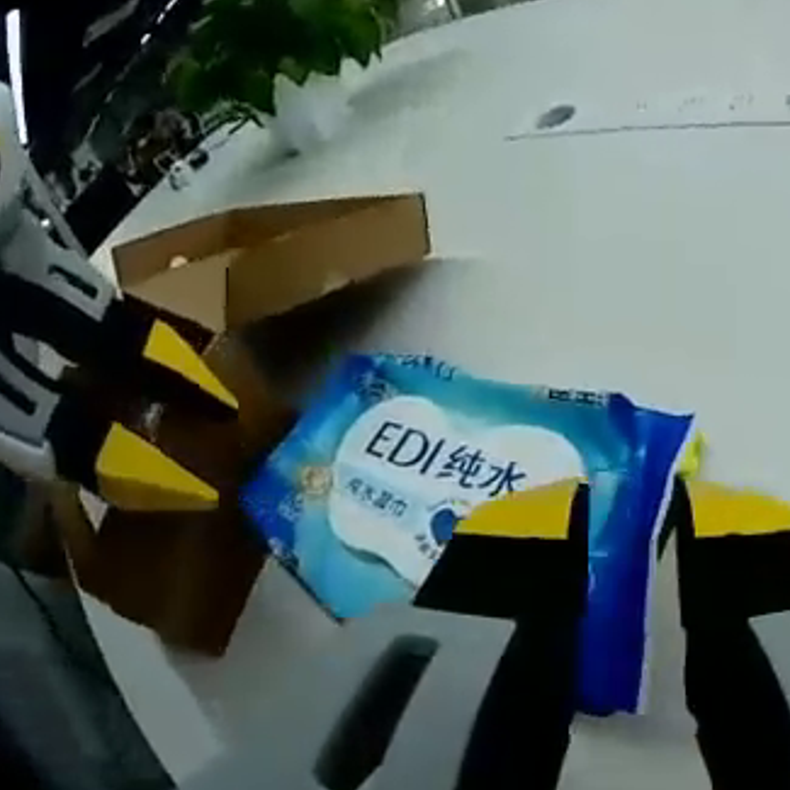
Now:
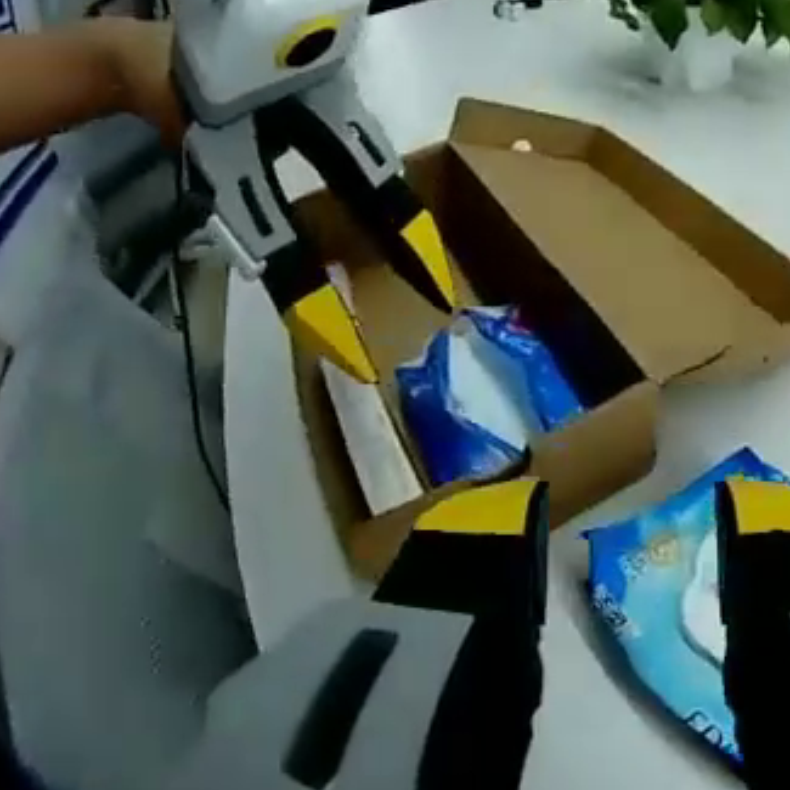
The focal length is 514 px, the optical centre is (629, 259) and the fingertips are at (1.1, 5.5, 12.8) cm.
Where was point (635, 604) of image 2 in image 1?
[303, 540]
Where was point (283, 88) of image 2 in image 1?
out of view
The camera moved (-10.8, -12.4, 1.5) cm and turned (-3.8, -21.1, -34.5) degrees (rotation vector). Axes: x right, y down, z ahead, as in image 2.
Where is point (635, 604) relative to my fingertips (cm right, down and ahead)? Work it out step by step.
In image 1: (303, 540)
Lens distortion: too large to triangulate
Estimated depth ~ 18.5 cm
Right of the camera ~ 0.3 cm
Down from the camera ~ 14.9 cm
From the fingertips = (right, down, depth) - fingertips = (0.3, 14.9, 18.5) - (1.1, 5.5, 12.8) = (-0.8, 9.4, 5.7) cm
Between the fingers? no
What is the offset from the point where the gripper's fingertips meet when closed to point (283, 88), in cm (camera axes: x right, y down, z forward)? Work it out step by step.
In image 1: out of view, so can't triangulate
Estimated depth ~ 16.3 cm
Right of the camera ~ -13.8 cm
Down from the camera ~ -6.8 cm
From the fingertips = (right, down, depth) - fingertips = (-13.8, -6.8, 16.3) - (1.1, 5.5, 12.8) = (-14.9, -12.3, 3.5) cm
Between the fingers? no
